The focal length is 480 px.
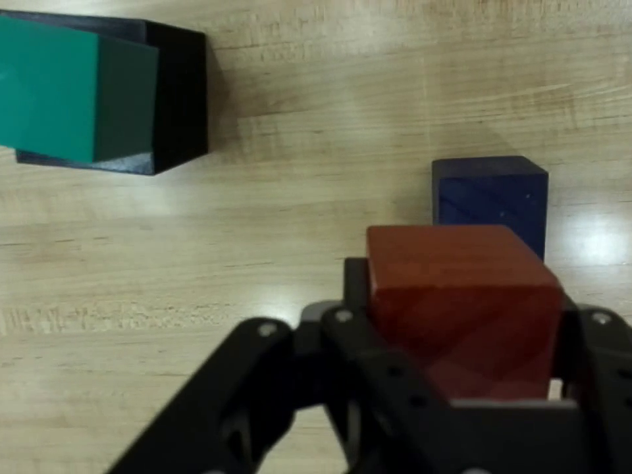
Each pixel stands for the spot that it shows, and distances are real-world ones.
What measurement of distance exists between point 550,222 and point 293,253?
0.152m

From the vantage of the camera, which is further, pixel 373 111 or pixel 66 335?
pixel 66 335

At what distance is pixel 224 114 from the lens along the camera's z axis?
0.920ft

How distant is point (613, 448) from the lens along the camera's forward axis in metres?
0.070

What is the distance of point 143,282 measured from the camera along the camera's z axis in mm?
327

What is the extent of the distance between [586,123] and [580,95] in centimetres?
1.5

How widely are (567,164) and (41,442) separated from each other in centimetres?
42.1

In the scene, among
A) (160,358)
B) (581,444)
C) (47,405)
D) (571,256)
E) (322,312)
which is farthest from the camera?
(47,405)

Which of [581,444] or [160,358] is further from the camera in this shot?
[160,358]

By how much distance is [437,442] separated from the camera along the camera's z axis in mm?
73

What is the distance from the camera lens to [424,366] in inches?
5.23

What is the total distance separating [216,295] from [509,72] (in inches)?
8.64

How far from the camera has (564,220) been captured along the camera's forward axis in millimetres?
263

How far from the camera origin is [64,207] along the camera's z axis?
0.319 m

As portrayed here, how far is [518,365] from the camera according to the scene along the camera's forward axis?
0.129 meters

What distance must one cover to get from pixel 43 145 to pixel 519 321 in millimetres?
168

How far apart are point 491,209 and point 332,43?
0.400ft

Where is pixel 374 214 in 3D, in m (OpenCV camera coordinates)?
(0.035, -0.013, 0.283)

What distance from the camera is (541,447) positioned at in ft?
0.266

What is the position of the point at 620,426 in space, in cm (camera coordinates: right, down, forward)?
(5.0, 3.1, 7.5)

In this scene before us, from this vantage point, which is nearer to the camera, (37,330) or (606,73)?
(606,73)

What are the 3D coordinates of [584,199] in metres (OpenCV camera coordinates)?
(0.149, -0.021, 0.258)

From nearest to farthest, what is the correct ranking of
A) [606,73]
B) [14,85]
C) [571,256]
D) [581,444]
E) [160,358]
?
1. [581,444]
2. [14,85]
3. [606,73]
4. [571,256]
5. [160,358]
